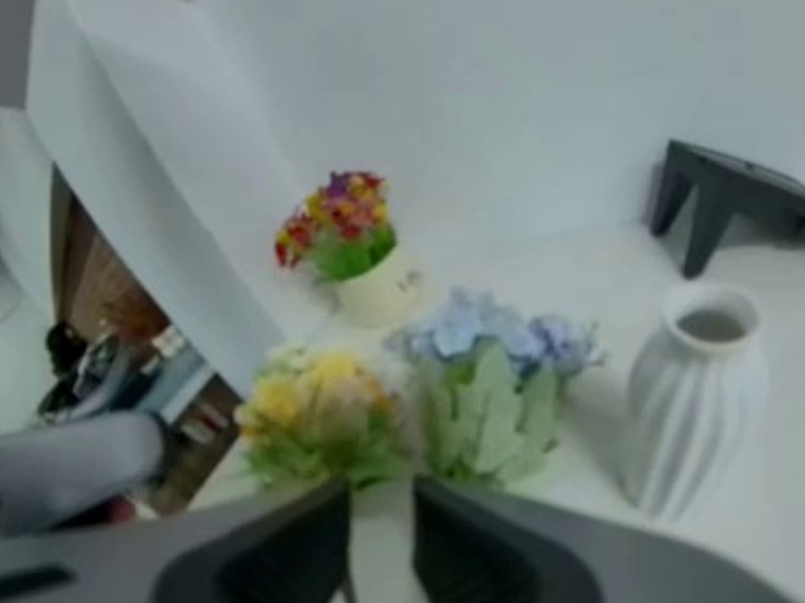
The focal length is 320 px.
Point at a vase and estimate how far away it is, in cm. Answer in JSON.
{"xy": [374, 299], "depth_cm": 40.6}
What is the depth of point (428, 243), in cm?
48.1
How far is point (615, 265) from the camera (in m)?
0.293
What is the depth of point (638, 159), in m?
0.277
